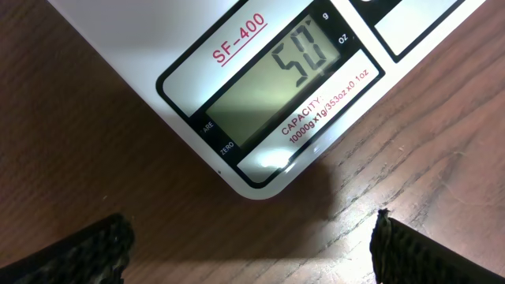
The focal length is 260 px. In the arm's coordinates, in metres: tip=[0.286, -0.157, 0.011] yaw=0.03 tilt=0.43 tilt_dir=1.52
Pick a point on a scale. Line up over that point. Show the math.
Scale: at (260, 73)
Going straight down, the gripper lands at: (250, 214)
Offset right in the image ≈ 0.003 m
Offset up in the image ≈ 0.059 m
Image right, in the arm's axes = (cos(yaw), sin(yaw)) = (cos(0.03), sin(0.03)) = (1.000, 0.030)
Image up, in the arm's axes = (-sin(yaw), cos(yaw)) = (-0.030, 1.000)
Move = offset right × image right + offset up × image up = 0.003 × (1.000, 0.030) + 0.059 × (-0.030, 1.000) = (0.001, 0.059) m
Goal = tip + move = (0.286, -0.157) + (0.001, 0.059) = (0.287, -0.098) m
Distance to move = √(0.001² + 0.059²) = 0.059 m
Lined up already (within 0.02 m)? 0.059 ≥ 0.02, so no
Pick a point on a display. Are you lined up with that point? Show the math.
Display: at (255, 99)
Going straight down, the gripper lands at: (250, 214)
Offset right in the image ≈ 0.001 m
Offset up in the image ≈ 0.049 m
Image right, in the arm's axes = (cos(yaw), sin(yaw)) = (cos(0.03), sin(0.03)) = (1.000, 0.030)
Image up, in the arm's axes = (-sin(yaw), cos(yaw)) = (-0.030, 1.000)
Move = offset right × image right + offset up × image up = 0.001 × (1.000, 0.030) + 0.049 × (-0.030, 1.000) = (0.000, 0.049) m
Goal = tip + move = (0.286, -0.157) + (0.000, 0.049) = (0.286, -0.108) m
Distance to move = √(0.000² + 0.049²) = 0.049 m
Lined up (within 0.02 m)? 0.049 ≥ 0.02, so no
